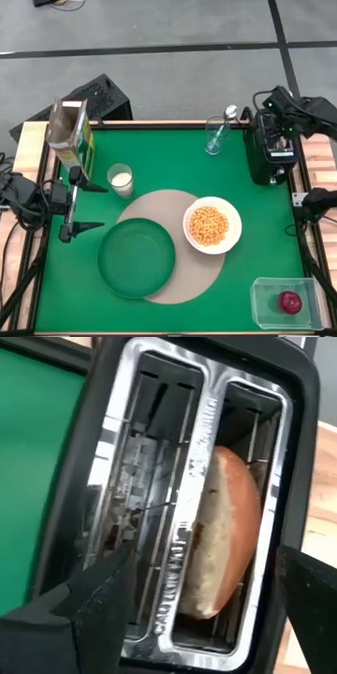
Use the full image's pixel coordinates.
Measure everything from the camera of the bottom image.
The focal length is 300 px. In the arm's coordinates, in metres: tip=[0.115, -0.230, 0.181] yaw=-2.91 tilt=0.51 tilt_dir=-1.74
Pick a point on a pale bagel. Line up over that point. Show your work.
Pale bagel: pixel (228, 528)
Spot straight below the gripper: (185, 553)
Offset right in the picture ≈ 0.022 m
Offset up in the picture ≈ 0.012 m
Picture right, in the arm's axes = (cos(yaw), sin(yaw)) = (cos(-2.91), sin(-2.91)) = (-0.973, -0.230)
Picture up, in the arm's axes = (-sin(yaw), cos(yaw)) = (0.230, -0.973)
Move = offset right · picture right + offset up · picture up = 0.022 · (-0.973, -0.230) + 0.012 · (0.230, -0.973) = (-0.019, -0.017) m
Target = tip + move = (0.115, -0.230) + (-0.019, -0.017) = (0.096, -0.247) m
Distance to move = √((-0.019)² + (-0.017)²) = 0.025 m
Lined up to begin with (within 0.02 m)? 0.025 ≥ 0.02, so no
